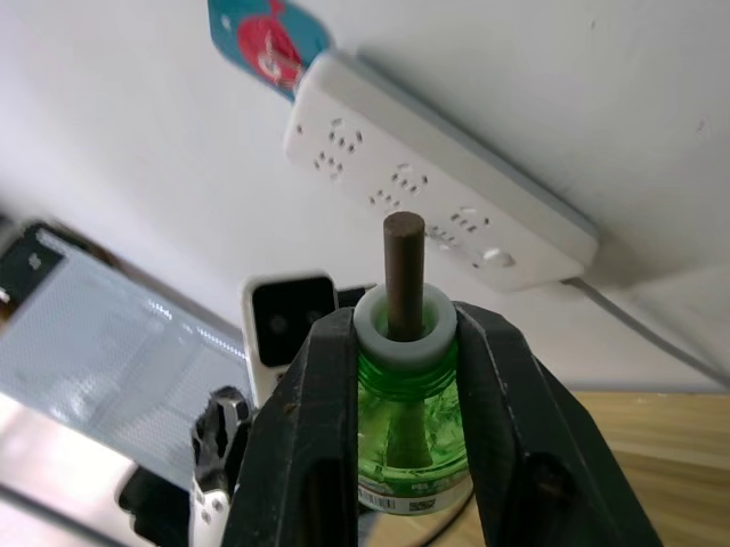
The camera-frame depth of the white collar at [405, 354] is 85 millimetres.
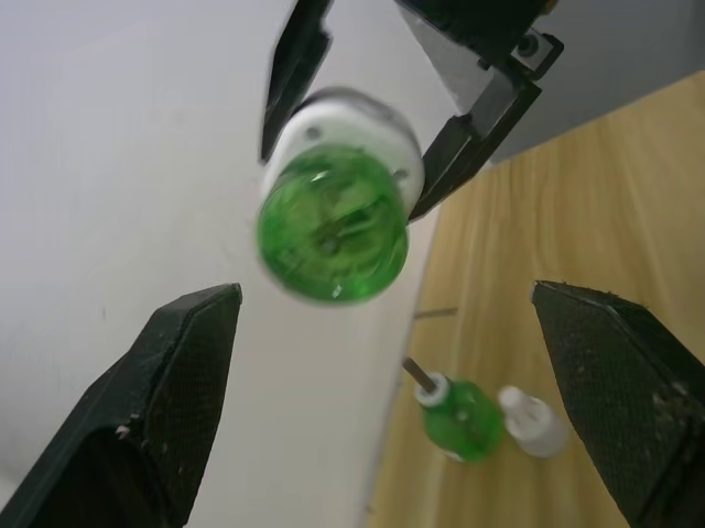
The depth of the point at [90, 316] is 213 millimetres.
